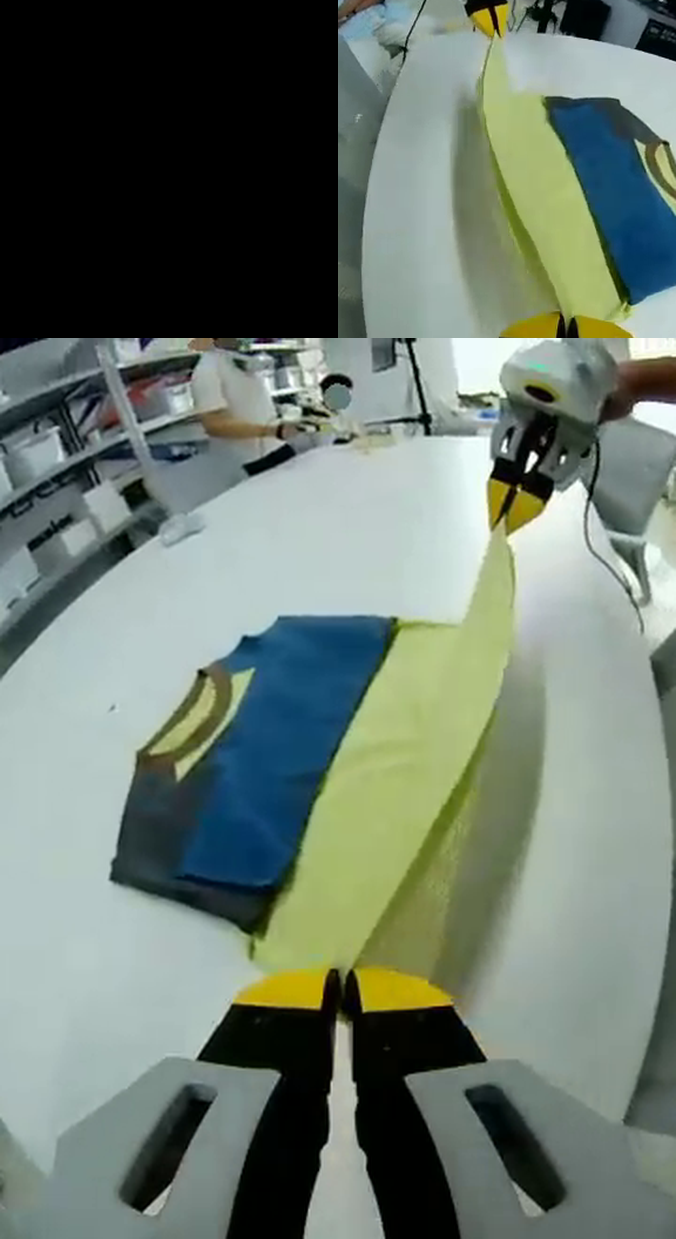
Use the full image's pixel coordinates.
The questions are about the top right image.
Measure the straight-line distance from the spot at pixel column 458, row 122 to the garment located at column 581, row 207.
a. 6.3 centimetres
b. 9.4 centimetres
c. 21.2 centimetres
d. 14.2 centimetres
c. 21.2 centimetres
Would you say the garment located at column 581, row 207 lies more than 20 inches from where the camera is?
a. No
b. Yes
a. No
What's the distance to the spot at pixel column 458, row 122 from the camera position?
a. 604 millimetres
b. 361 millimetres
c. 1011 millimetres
b. 361 millimetres
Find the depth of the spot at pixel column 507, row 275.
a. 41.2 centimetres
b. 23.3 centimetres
b. 23.3 centimetres
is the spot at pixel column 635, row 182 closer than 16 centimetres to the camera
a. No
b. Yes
a. No
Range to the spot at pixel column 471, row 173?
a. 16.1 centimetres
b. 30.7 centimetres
b. 30.7 centimetres
